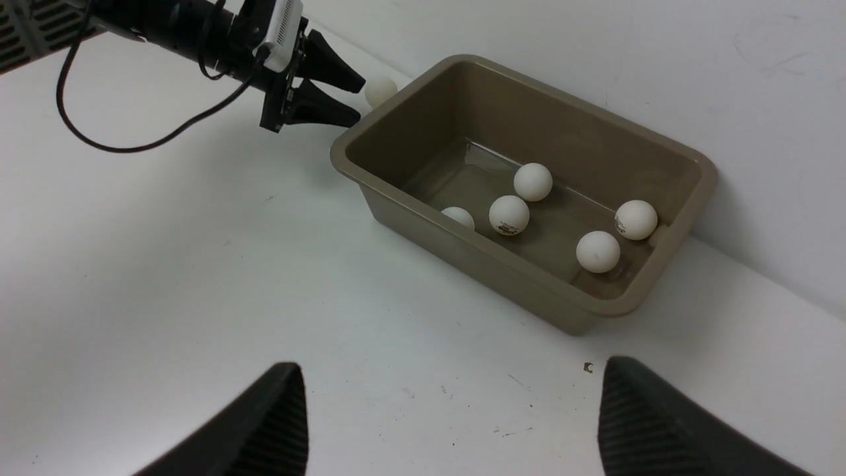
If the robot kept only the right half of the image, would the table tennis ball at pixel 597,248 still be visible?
Yes.
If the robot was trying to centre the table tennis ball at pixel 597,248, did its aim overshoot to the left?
Yes.
